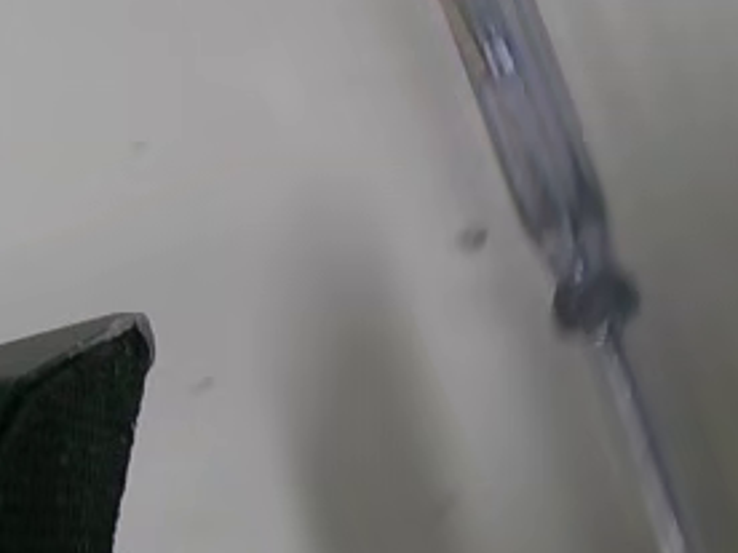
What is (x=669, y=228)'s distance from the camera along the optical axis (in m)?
0.155

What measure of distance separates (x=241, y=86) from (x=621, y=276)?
0.064 meters

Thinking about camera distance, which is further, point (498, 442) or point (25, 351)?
point (498, 442)

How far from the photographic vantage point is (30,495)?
73mm

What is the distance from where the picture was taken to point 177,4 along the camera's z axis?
0.528ft

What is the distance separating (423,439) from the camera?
0.493 feet

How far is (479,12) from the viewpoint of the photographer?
16.1cm

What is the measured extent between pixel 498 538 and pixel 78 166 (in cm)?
8.1

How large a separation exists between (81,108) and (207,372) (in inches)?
1.74

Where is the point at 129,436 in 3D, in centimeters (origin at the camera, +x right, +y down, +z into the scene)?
(-2.2, 1.5, 9.8)

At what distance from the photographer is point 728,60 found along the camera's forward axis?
0.526 ft

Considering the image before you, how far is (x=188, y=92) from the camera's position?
15.9 cm

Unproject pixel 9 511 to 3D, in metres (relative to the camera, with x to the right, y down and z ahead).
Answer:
(-0.024, 0.015, 0.070)

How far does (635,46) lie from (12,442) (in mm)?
121

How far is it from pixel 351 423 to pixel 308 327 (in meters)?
0.015

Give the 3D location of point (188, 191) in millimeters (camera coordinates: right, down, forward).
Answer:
(-27, -13, 156)

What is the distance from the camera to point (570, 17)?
0.530ft

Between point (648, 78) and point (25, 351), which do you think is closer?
point (25, 351)

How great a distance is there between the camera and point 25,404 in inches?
2.90

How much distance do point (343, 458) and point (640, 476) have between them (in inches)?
1.67

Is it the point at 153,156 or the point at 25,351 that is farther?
the point at 153,156
